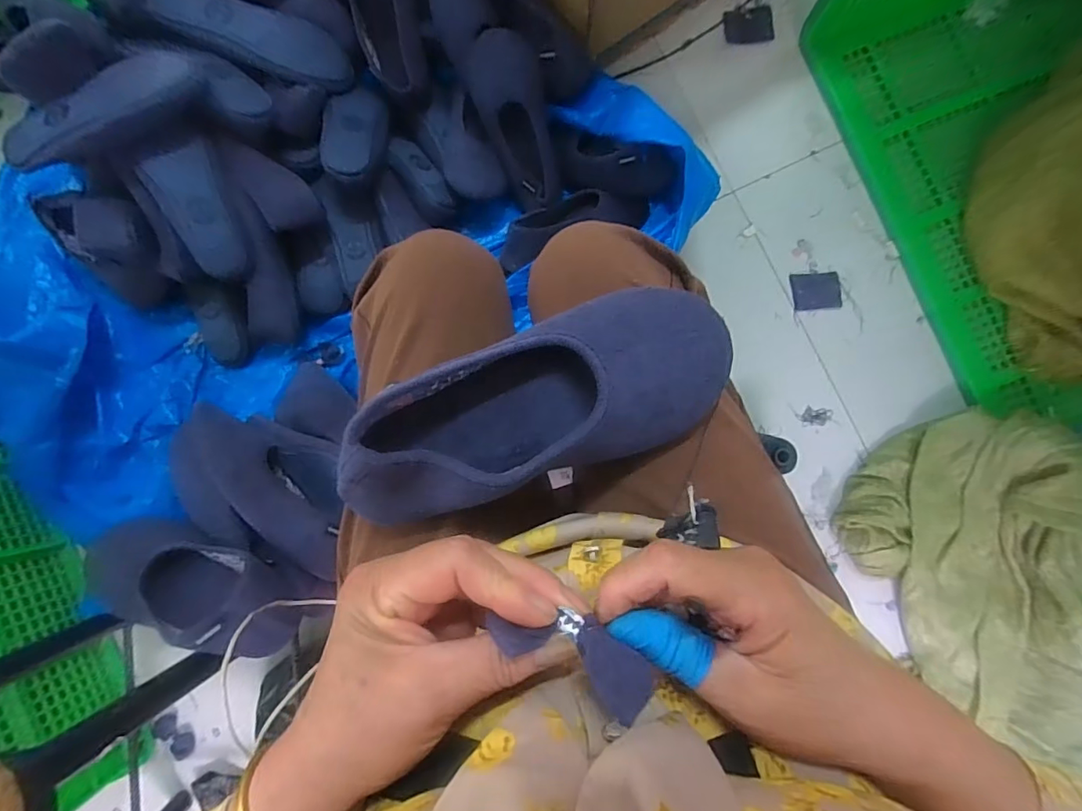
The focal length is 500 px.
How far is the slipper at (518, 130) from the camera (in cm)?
75.1
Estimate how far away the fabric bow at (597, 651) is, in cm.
19.7
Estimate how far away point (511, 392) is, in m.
0.269
